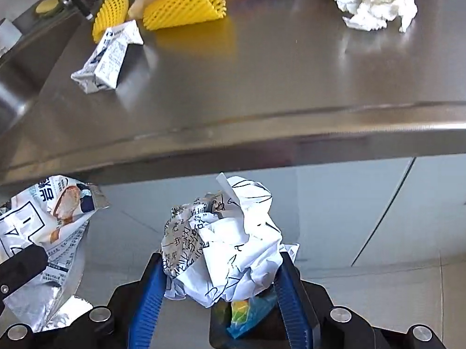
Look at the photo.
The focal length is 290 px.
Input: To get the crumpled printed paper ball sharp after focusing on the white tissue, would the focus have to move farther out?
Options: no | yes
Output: no
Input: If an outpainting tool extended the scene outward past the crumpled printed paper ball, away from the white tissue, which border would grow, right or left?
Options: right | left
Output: left
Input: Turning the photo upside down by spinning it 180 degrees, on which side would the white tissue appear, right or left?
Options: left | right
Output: left
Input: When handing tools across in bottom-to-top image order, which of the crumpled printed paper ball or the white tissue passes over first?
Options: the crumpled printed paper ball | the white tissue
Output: the crumpled printed paper ball
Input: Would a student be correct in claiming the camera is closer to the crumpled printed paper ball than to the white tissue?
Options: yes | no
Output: yes
